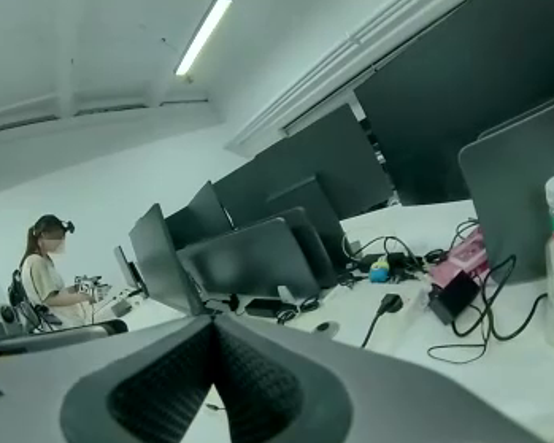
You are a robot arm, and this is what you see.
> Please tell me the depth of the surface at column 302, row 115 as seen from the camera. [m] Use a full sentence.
The range from the camera to the surface at column 302, row 115 is 3.684 meters.
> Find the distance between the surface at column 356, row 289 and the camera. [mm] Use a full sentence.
The surface at column 356, row 289 lies at roughly 563 millimeters from the camera.
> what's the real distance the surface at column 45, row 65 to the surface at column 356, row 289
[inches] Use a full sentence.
Measured point to point, the surface at column 45, row 65 and the surface at column 356, row 289 are 134.0 inches apart.
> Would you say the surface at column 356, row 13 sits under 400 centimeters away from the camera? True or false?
true
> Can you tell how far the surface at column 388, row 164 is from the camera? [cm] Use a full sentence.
From the lens, the surface at column 388, row 164 is about 65.8 centimeters away.
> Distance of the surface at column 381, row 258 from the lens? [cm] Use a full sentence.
The distance from the camera to the surface at column 381, row 258 is 60.4 centimeters.
